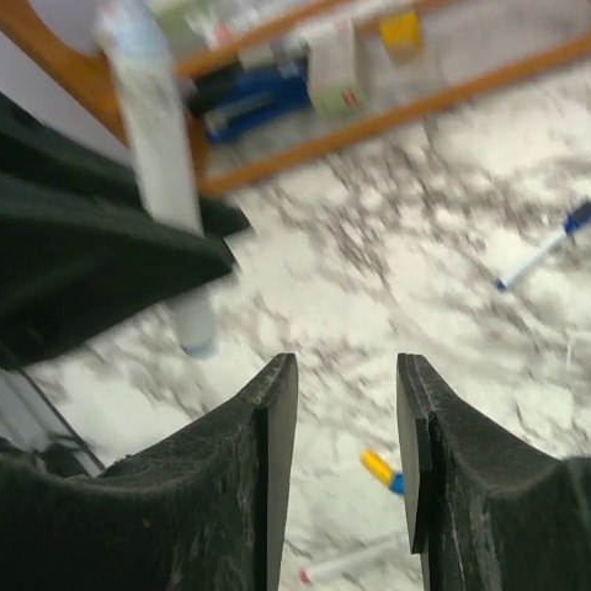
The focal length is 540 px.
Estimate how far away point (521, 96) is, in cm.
52.4
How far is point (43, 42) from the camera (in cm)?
45.1
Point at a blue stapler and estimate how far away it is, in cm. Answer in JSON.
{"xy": [244, 97], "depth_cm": 61.8}
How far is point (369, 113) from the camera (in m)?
0.590
